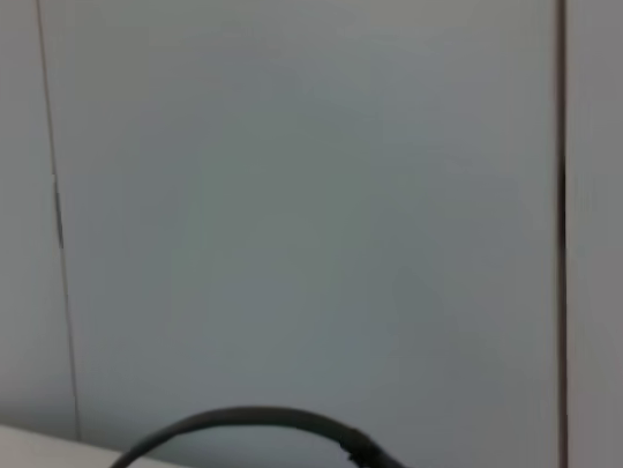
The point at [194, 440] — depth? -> 537 mm
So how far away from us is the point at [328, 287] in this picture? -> 467 mm
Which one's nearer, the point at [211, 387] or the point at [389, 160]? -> the point at [389, 160]
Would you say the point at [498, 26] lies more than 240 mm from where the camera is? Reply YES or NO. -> YES
